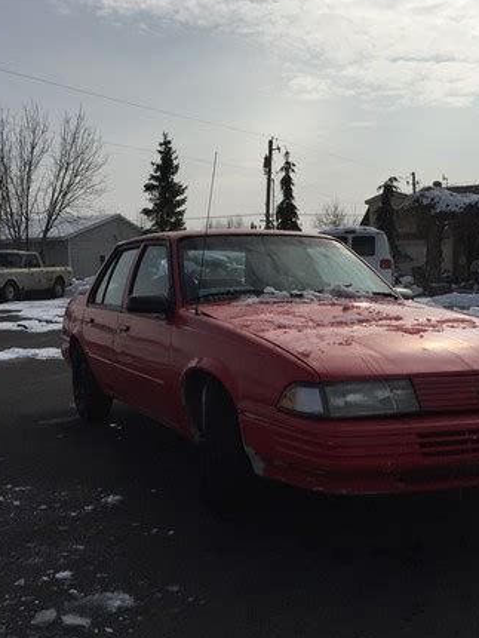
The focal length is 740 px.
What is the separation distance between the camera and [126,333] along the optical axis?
4946mm

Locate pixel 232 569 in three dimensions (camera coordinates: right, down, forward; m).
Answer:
(-0.03, 1.05, 3.11)

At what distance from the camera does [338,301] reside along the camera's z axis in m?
4.36

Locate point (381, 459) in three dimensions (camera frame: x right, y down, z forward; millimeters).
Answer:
(566, 558, 2911)

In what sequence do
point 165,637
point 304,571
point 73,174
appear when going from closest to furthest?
point 165,637 → point 304,571 → point 73,174

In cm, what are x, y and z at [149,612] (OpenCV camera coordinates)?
(-33, 108, 274)

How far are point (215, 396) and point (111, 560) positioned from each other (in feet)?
2.95

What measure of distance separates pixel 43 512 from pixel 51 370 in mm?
5584

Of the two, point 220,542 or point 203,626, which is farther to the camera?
point 220,542

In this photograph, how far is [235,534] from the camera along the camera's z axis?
3.50 metres

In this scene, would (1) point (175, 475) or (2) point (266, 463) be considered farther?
(1) point (175, 475)

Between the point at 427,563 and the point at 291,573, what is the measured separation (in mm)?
584

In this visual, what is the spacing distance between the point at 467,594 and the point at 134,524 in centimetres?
165

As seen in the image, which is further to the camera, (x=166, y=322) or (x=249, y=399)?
(x=166, y=322)

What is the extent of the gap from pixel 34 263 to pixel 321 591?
2504 cm

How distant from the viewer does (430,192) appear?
25.2m

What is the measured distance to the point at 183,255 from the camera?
460 cm

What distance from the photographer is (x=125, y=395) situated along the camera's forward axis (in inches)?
200

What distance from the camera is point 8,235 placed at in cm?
4124

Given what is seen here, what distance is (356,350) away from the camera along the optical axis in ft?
10.5

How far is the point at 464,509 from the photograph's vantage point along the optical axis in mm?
3729

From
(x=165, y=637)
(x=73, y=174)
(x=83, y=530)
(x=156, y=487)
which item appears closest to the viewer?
(x=165, y=637)

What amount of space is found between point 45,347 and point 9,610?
9.13m
